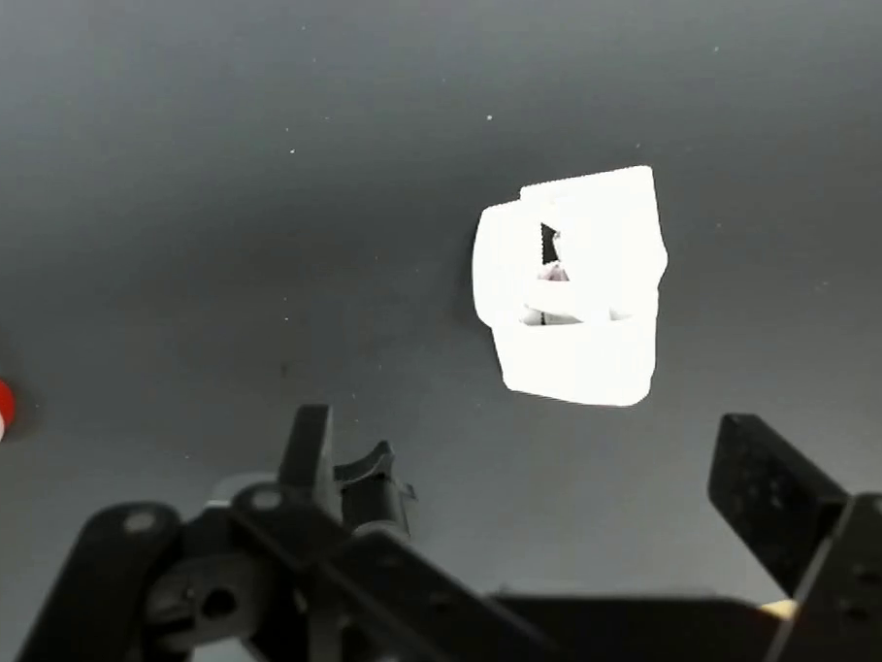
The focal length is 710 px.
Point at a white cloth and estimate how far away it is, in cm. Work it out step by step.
Location: (568, 312)
Endpoints: (554, 182), (592, 404)
Span in the image = sqrt((592 - 554)^2 + (404 - 182)^2) = 225 px
Real span ≈ 14.8 cm
Distance from the camera = focal length * real span / span in the image = 710 * 14.8 / 225 = 46.7 cm
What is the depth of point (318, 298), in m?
0.475
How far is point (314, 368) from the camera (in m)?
0.498
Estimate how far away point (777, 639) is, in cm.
8.4
